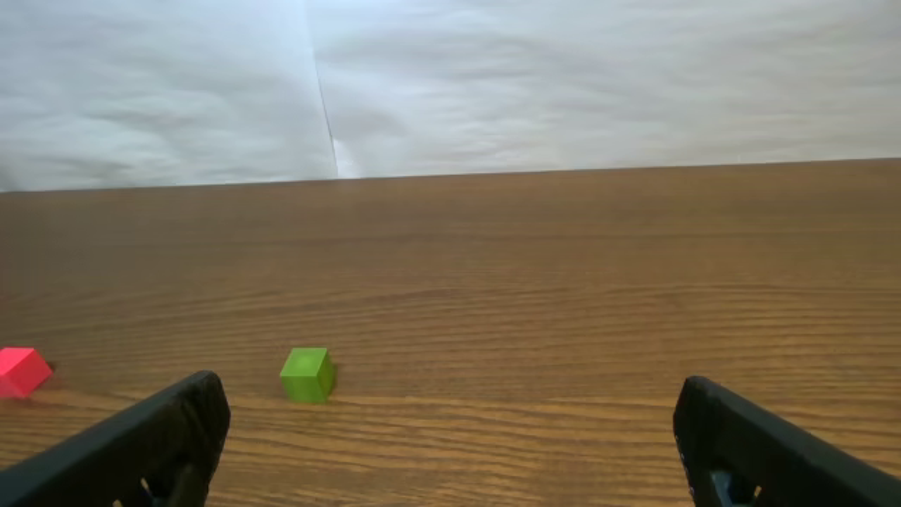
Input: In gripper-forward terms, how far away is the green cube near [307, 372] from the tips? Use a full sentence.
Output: Along the tool axis, the green cube near [307, 372] sits beyond the tool tip by 14.1cm.
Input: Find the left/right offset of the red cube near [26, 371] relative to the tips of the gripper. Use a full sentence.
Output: The off-center distance of the red cube near [26, 371] from the gripper centerline is 33.1cm to the left.
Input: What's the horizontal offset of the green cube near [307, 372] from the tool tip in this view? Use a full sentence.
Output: The side-to-side move that centers the gripper on the green cube near [307, 372] is 10.6cm to the left.
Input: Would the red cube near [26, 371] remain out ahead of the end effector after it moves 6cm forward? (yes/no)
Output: Yes
